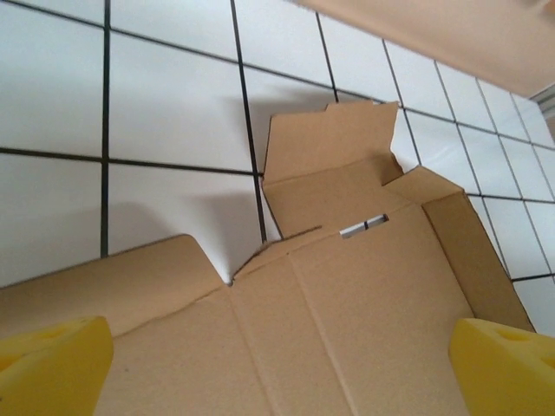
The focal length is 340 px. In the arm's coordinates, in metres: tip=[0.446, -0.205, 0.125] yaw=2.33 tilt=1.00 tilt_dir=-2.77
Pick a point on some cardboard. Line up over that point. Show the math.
Cardboard: at (364, 329)
Where the gripper would land: (170, 350)
Gap right in the image ≈ 0.140 m
Gap up in the image ≈ 0.019 m
Image right, in the arm's axes = (cos(yaw), sin(yaw)) = (cos(2.33), sin(2.33)) = (-0.688, 0.725)
Image up, in the arm's axes = (-sin(yaw), cos(yaw)) = (-0.725, -0.688)
Move = gap right × image right + gap up × image up = 0.140 × (-0.688, 0.725) + 0.019 × (-0.725, -0.688) = (-0.110, 0.088) m
New position = tip + move = (0.446, -0.205) + (-0.110, 0.088) = (0.336, -0.117) m
Distance to move = √((-0.110)² + 0.088²) = 0.141 m
Lined up before the move (within 0.02 m)? 0.141 ≥ 0.02, so no
